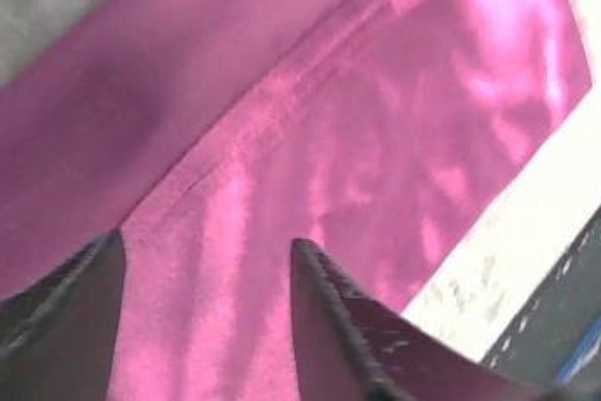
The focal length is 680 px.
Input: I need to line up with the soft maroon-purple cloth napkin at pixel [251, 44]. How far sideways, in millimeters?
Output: right by 11 millimeters
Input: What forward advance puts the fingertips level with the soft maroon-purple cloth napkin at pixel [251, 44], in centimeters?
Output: approx. 8.2 centimeters
